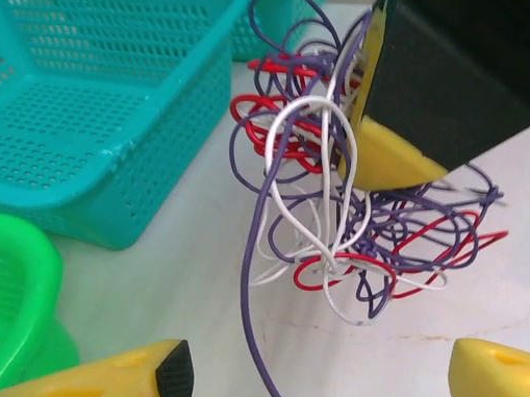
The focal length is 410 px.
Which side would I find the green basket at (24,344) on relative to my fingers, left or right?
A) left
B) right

A) left

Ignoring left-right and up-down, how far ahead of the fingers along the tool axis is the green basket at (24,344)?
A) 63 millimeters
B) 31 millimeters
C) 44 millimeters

A) 63 millimeters

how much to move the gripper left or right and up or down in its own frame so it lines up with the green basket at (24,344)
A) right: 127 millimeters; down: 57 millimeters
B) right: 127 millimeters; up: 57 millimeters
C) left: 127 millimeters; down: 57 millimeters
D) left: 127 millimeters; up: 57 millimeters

C) left: 127 millimeters; down: 57 millimeters

